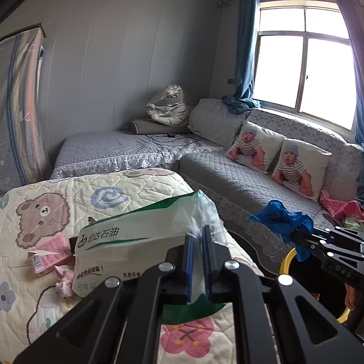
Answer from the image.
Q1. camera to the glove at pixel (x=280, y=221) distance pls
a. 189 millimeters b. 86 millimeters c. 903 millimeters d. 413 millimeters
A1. a

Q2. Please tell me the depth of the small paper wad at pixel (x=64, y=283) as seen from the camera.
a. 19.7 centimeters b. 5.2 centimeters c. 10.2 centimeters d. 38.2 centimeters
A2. a

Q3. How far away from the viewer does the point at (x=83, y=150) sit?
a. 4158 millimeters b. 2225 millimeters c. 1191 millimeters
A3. c

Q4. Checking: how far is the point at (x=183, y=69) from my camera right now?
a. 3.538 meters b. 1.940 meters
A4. b

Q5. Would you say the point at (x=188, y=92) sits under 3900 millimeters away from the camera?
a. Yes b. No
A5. a

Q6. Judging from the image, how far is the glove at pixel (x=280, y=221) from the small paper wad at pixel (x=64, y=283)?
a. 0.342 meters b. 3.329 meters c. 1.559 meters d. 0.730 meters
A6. a

